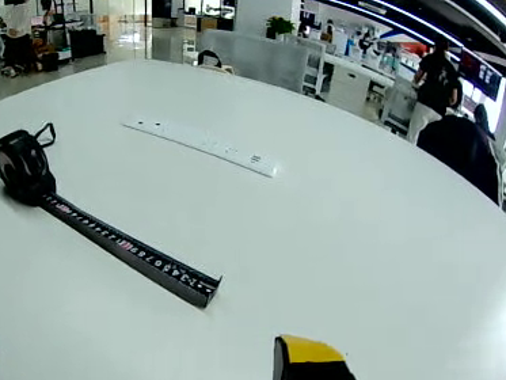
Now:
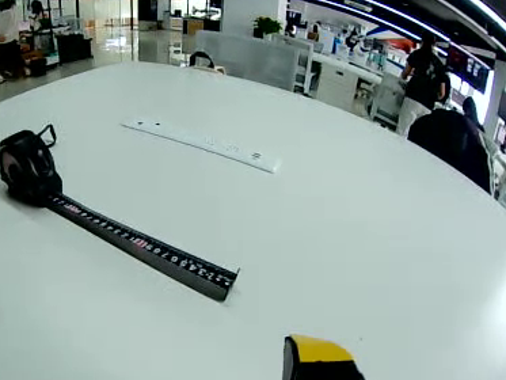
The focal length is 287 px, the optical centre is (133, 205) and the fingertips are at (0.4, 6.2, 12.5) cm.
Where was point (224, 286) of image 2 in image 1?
[205, 294]
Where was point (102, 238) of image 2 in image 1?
[90, 239]
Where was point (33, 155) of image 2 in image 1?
[26, 155]
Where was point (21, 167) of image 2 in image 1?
[14, 167]
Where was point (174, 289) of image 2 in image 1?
[158, 294]
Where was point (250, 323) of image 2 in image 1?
[234, 330]
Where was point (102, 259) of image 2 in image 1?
[90, 261]
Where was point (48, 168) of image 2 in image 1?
[41, 168]
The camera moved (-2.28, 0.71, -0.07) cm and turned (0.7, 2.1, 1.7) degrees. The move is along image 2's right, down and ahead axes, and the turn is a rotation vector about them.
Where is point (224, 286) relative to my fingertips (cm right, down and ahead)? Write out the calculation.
Match in image 1: (205, 294)
Lens distortion: small
Corrected for the turn = (205, 294) rotated by (-0.7, -2.1, -1.7) degrees = (197, 295)
Parallax in x = 197 - 224 = -27 px
Pixels from centre = 197 - 133 = 64 px
Depth = (focal length * move right - pixels from centre * move ahead) / parallax = (287 * (-2.28) - 64 * (-0.07)) / (-27) = (-654.36 - (-4.48)) / (-27) = -649.88 / (-27) = 24.1 cm
Right of the camera: about 8.1 cm
Down from the camera: about 7.3 cm
Offset = (right, down, depth) - fingertips = (8.1, 7.3, 24.1) - (0.4, 6.2, 12.5) = (7.7, 1.1, 11.6) cm
If I closed now, would that point be between the fingertips? no
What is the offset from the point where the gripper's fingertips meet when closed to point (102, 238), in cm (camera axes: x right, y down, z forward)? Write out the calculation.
Match in image 1: (90, 239)
Lens distortion: small
Corrected for the turn = (90, 239) rotated by (-0.7, -2.1, -1.7) degrees = (80, 244)
Parallax in x = 80 - 102 = -22 px
Pixels from centre = 80 - 133 = -53 px
Depth = (focal length * move right - pixels from centre * move ahead) / parallax = (287 * (-2.28) - (-53) * (-0.07)) / (-22) = (-654.36 - 3.71) / (-22) = -658.07 / (-22) = 29.9 cm
Right of the camera = (x - centre x) * depth / focal length = (102 - 133) * 29.9 / 287 = -3.2 cm
Down from the camera = (y - centre y) * depth / focal length = (238 - 205) * 29.9 / 287 = 3.4 cm
Offset = (right, down, depth) - fingertips = (-3.2, 3.4, 29.9) - (0.4, 6.2, 12.5) = (-3.6, -2.8, 17.4) cm
If I closed now, would that point be between the fingertips? no
